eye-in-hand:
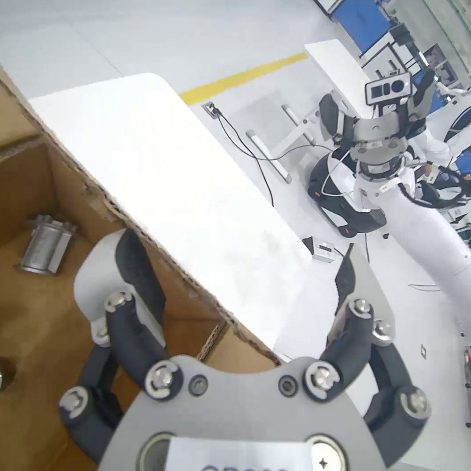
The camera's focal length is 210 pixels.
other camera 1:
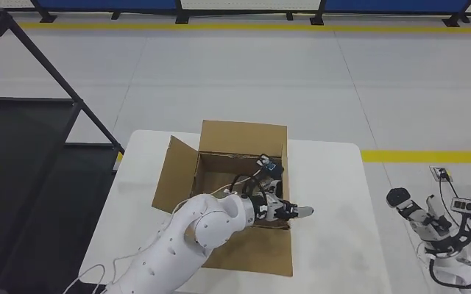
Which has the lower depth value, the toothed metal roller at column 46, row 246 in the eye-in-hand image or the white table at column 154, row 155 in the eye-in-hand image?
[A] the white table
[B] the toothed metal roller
[B] the toothed metal roller
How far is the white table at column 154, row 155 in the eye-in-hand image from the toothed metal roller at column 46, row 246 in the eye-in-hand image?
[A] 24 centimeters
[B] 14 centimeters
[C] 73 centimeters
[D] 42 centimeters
[A] 24 centimeters
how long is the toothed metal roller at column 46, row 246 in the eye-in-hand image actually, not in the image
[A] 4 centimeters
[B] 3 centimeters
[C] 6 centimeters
[C] 6 centimeters
